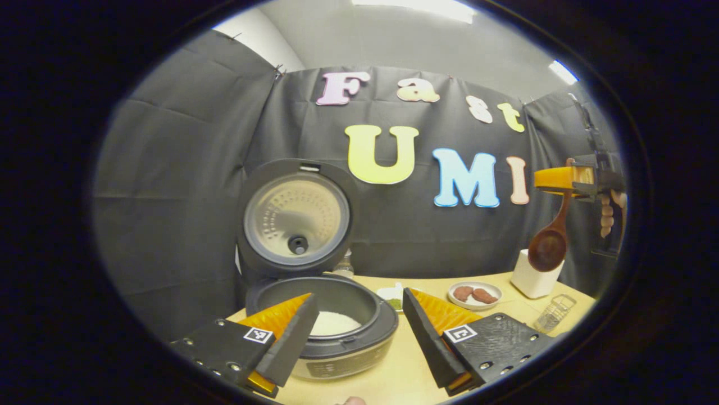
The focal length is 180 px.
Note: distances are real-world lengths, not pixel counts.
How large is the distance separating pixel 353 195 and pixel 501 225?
34.98 inches

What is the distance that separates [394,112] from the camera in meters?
0.851

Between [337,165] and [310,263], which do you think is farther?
[337,165]

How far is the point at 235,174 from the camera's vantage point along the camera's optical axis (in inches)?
29.59

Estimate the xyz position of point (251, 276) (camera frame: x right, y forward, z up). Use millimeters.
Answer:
(-626, 814, -461)

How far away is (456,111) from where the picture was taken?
78.8 centimetres

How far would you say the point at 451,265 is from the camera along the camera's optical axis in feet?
2.591

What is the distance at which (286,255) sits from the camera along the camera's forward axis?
36.0cm

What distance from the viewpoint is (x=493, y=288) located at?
1.591ft

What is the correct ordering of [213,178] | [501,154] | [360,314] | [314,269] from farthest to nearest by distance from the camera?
[501,154], [213,178], [314,269], [360,314]

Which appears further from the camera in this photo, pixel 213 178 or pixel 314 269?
pixel 213 178

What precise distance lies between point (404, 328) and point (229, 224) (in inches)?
34.79

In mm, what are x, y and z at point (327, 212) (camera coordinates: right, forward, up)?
(-73, 389, -18)

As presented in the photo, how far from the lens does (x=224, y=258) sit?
0.637 meters

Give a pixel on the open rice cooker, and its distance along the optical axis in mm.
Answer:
[324, 316], 366 mm

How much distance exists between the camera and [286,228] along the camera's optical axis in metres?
0.352

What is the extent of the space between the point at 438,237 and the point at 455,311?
30.73 inches

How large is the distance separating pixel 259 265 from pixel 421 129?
0.946 metres
